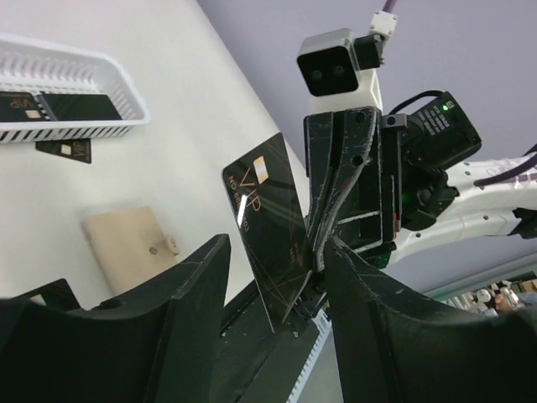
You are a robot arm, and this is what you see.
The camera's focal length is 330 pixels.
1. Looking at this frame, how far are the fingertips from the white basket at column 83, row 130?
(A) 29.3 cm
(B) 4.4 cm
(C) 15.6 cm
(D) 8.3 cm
(A)
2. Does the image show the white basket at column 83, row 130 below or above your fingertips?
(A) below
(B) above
(B)
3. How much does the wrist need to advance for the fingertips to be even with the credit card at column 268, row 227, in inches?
0.3 in
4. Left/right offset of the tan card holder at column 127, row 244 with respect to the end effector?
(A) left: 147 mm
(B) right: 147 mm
(A)
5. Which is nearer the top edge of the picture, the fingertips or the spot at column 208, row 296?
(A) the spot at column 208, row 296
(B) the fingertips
(B)
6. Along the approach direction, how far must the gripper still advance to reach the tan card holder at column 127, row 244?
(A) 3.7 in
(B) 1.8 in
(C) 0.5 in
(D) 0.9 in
(A)
